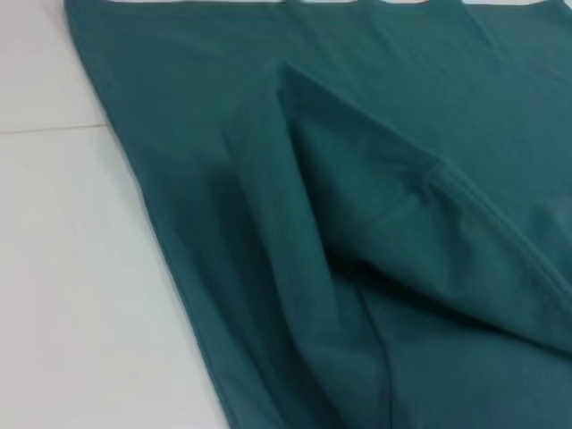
### Give me the range from the camera to the point at (73, 326). (Unit: meters)
0.221

### The point at (521, 147) or the point at (37, 374), which one's closer?
point at (37, 374)

### Please tell me the depth of the point at (387, 318) as seen from the camera. (Unit: meters)
0.248

